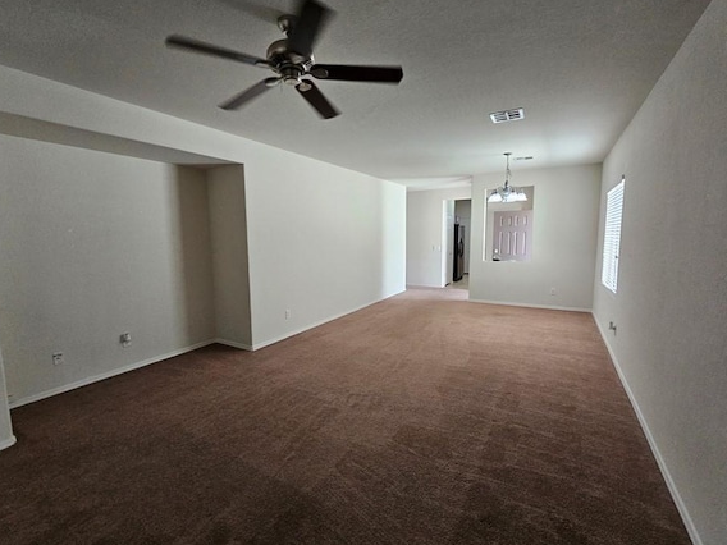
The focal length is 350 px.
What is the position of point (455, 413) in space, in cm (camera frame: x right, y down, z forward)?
(72, 113, 284)

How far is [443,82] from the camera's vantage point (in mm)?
2575

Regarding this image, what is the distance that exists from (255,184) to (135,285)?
176 centimetres

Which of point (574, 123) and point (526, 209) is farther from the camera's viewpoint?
point (526, 209)

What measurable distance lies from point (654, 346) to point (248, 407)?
306 cm

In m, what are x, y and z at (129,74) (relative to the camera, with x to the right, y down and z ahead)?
(-1.64, -1.38, 2.37)

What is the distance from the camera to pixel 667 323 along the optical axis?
2.26 m

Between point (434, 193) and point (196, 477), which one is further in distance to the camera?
point (434, 193)

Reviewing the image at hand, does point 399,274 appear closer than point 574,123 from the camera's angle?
No

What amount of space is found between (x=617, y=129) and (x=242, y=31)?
4020 mm

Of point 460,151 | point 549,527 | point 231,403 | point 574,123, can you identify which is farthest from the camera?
point 460,151

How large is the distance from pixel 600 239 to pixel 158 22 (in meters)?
6.31

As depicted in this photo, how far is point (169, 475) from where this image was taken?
2093mm

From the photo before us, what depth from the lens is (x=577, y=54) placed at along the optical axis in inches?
88.4

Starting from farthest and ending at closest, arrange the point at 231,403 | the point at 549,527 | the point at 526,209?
the point at 526,209
the point at 231,403
the point at 549,527

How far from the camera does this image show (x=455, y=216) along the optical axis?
1018cm

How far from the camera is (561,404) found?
2.99 m

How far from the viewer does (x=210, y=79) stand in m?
2.47

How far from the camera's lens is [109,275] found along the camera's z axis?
3.47 m

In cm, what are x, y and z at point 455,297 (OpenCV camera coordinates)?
(197, 54, 775)

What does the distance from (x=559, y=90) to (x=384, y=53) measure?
1532 millimetres

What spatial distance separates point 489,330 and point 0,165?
18.5 ft

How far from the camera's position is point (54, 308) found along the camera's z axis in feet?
10.1
